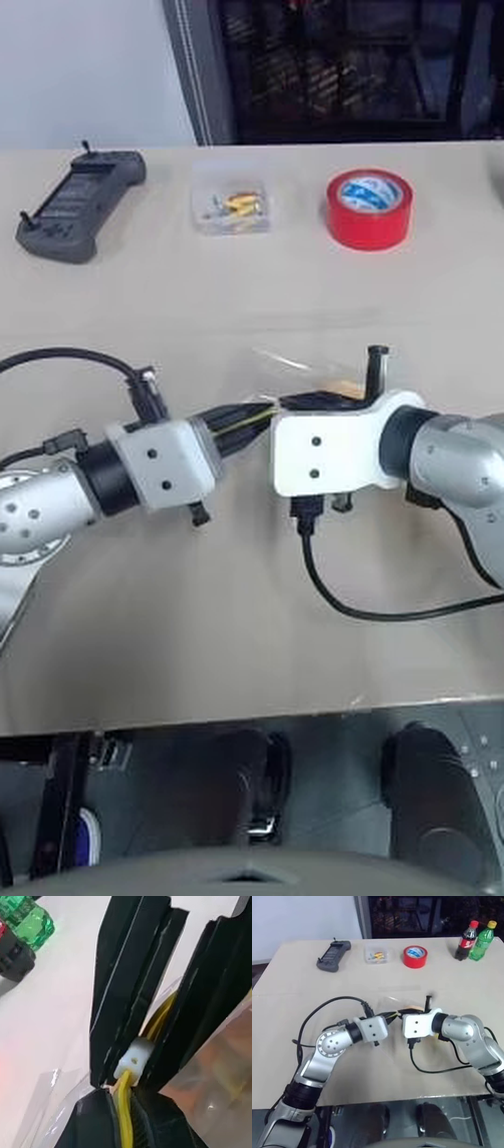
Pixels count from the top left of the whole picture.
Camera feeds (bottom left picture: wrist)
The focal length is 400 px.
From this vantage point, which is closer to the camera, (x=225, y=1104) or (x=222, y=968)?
(x=222, y=968)

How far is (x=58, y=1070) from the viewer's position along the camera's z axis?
0.34m

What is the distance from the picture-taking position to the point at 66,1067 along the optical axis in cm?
33.4

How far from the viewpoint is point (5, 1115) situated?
0.35 metres

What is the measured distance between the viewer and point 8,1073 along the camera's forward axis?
0.41 m

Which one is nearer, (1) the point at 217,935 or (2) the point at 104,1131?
(2) the point at 104,1131

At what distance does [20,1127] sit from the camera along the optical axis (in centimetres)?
32.2

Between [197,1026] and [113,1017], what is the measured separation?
0.02 meters

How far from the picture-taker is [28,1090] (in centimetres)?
35.8

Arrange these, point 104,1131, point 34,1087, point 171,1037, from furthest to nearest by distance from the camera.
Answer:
point 34,1087 → point 171,1037 → point 104,1131

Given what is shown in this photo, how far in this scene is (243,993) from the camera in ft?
0.35

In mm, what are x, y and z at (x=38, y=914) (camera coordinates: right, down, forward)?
(-130, -158, 603)

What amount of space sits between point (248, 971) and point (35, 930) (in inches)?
21.41

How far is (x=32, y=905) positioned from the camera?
23.54 inches

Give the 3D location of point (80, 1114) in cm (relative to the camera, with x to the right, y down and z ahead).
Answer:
(-0.9, 1.9, 7.9)

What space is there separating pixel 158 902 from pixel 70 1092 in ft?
0.71
